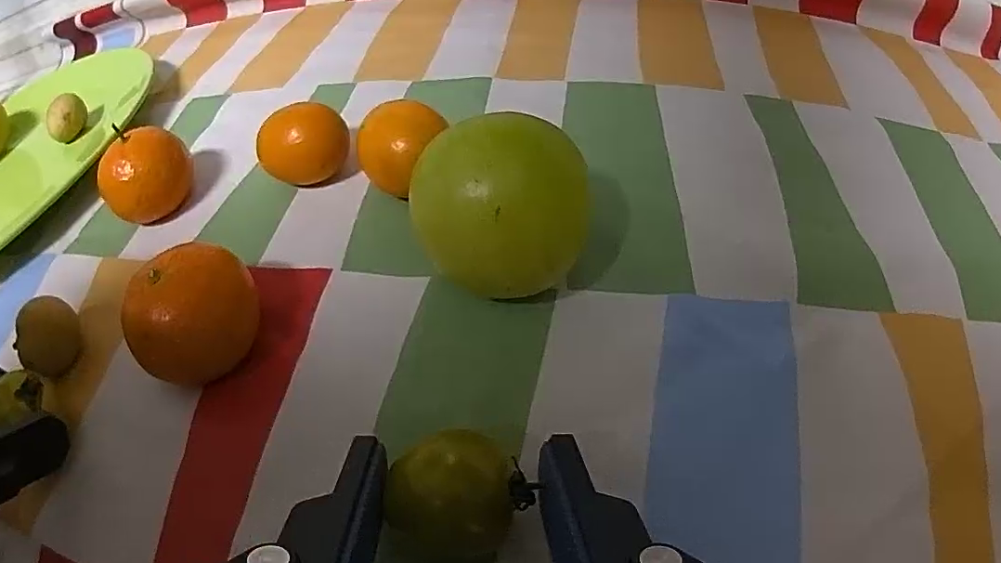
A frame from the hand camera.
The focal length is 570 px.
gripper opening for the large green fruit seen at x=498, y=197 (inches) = 2
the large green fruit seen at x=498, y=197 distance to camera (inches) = 5
